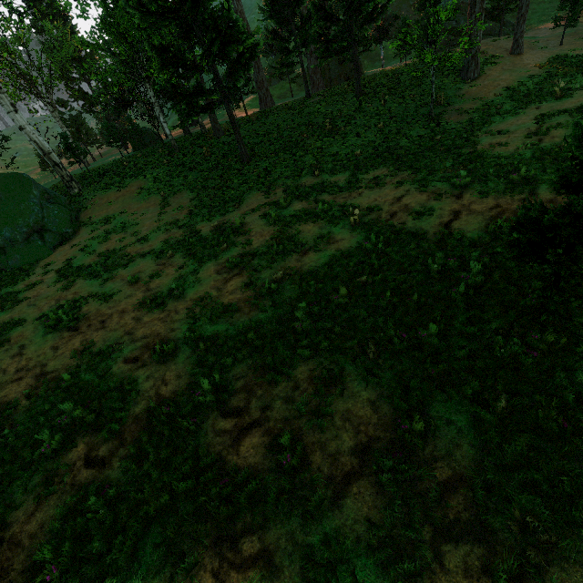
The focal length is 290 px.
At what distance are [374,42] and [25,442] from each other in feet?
144

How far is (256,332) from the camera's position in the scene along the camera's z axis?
7.74 metres

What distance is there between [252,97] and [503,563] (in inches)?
2084

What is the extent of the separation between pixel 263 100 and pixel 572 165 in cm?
3969

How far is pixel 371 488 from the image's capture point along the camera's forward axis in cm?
441

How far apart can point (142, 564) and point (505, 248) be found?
26.1ft

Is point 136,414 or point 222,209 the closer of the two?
point 136,414

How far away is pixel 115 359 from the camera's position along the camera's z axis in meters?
8.84

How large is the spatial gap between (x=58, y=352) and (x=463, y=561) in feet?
39.3

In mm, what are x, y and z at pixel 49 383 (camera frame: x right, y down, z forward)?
(-7338, 2777, 8844)

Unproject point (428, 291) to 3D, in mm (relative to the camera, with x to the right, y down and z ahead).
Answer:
(3456, 11, 7348)

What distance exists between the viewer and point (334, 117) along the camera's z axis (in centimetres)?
2239

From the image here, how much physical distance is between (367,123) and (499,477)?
70.6ft

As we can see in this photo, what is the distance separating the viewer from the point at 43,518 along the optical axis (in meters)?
5.43

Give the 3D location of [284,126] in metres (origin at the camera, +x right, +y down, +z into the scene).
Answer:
(-0.57, -13.76, 24.27)

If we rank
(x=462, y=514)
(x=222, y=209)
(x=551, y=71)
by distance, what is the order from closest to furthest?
(x=462, y=514) < (x=222, y=209) < (x=551, y=71)

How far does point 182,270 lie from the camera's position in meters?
12.3

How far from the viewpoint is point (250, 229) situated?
13609mm

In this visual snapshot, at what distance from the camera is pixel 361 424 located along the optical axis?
522 centimetres

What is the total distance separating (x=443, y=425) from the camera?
4820mm

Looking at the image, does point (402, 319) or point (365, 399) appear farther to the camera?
point (402, 319)

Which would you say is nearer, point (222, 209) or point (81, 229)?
point (222, 209)

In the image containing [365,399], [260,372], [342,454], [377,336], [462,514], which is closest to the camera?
[462,514]
